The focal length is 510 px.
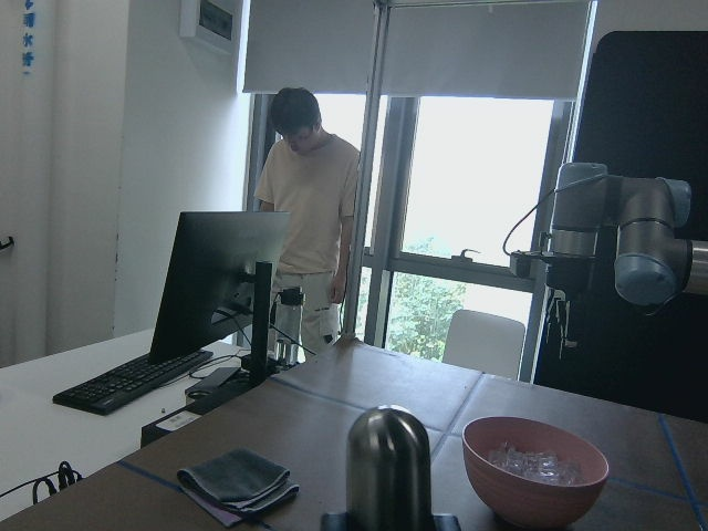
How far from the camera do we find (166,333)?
1045 millimetres

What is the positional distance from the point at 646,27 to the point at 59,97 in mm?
2519

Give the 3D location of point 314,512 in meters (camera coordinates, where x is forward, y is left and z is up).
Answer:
(0.683, 0.053, -0.324)

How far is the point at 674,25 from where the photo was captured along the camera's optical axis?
2.07m

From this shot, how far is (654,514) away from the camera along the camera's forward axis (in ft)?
2.48

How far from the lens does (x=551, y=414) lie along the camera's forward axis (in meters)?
1.10

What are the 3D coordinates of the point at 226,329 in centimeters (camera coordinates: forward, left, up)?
(127.9, 31.9, -15.0)

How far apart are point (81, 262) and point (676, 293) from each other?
2.32 m

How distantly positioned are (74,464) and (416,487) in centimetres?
95.5

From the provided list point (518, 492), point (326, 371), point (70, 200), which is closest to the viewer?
point (518, 492)

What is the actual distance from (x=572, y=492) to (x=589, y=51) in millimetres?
2101

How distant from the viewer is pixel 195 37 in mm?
2442

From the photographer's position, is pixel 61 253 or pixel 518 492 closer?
pixel 518 492

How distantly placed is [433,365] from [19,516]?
94.7cm

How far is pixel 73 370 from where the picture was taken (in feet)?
4.32

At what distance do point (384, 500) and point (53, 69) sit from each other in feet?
8.70

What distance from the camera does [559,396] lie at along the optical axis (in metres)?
1.22

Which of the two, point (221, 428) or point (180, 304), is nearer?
point (221, 428)

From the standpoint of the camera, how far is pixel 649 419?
1127 mm

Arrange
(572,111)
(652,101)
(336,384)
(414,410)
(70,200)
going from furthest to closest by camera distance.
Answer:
(572,111), (70,200), (652,101), (336,384), (414,410)

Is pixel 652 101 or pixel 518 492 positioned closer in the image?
pixel 518 492

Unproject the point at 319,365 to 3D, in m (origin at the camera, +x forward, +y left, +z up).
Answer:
(1.251, 0.086, -0.236)

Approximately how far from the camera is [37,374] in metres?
1.27
